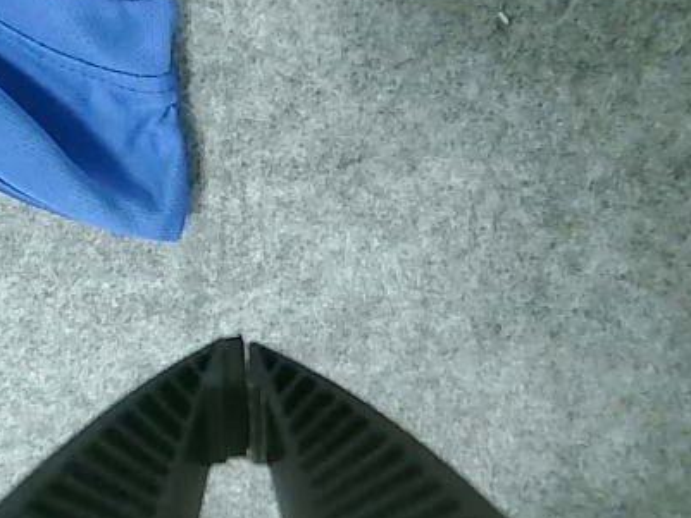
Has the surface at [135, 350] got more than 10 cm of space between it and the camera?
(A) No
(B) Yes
(B)
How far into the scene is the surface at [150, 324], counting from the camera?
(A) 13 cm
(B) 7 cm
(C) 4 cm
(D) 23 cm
(D)
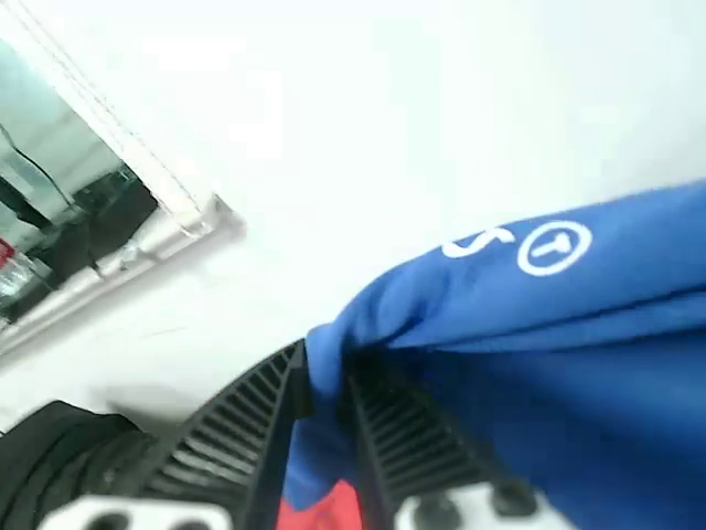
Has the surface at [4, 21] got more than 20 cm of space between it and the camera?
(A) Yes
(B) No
(A)
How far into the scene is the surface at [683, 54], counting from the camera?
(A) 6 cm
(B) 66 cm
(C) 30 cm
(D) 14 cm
(C)
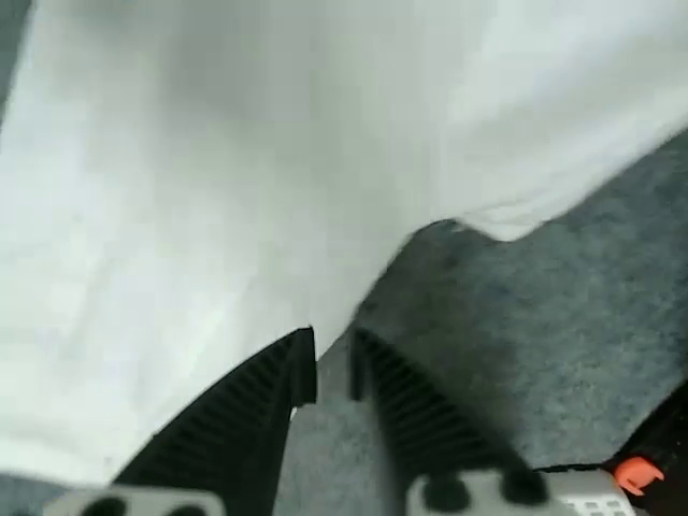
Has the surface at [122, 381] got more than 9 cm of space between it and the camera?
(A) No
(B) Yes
(B)
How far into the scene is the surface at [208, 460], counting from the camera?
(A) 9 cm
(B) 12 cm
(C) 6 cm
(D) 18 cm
(A)
